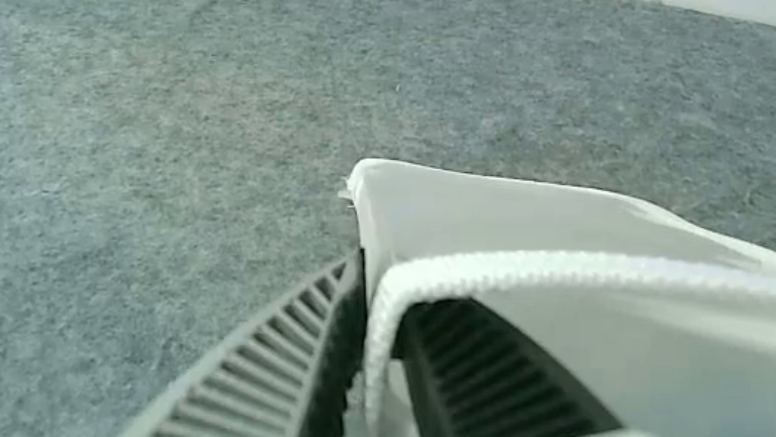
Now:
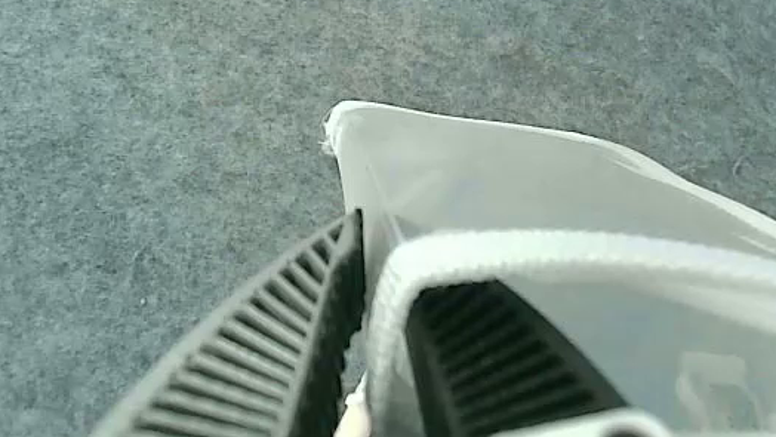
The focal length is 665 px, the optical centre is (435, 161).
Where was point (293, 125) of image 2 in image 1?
[312, 215]
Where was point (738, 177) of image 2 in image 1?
[753, 207]
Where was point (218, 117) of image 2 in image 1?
[240, 218]
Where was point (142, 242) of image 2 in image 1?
[170, 331]
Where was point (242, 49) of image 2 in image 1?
[259, 163]
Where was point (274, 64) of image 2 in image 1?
[289, 171]
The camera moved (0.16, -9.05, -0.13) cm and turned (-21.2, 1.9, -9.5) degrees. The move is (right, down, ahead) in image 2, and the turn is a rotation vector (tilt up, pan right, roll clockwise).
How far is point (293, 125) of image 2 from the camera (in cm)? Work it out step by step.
Same point in image 1: (312, 215)
Lens distortion: small
With the camera's turn undone = (312, 215) rotated by (21.2, -1.9, 9.5) degrees = (296, -61)
Shift in y = -61 − 125 = -186 px
Pixels from centre = -61 − 161 = -222 px
Depth = (focal length × move down − pixels from centre × move ahead) ÷ shift = (665 × (-9.05) − (-222) × (-0.13)) ÷ (-186) = (-6018.25 − 28.86) ÷ (-186) = -6047.11 ÷ (-186) = 32.5 cm
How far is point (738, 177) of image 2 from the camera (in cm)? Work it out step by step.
Same point in image 1: (753, 207)
Lens distortion: small
With the camera's turn undone = (753, 207) rotated by (21.2, -1.9, 9.5) degrees = (744, 9)
Shift in y = 9 − 177 = -168 px
Pixels from centre = 9 − 161 = -152 px
Depth = (focal length × move down − pixels from centre × move ahead) ÷ shift = (665 × (-9.05) − (-152) × (-0.13)) ÷ (-168) = (-6018.25 − 19.76) ÷ (-168) = -6038.01 ÷ (-168) = 35.9 cm
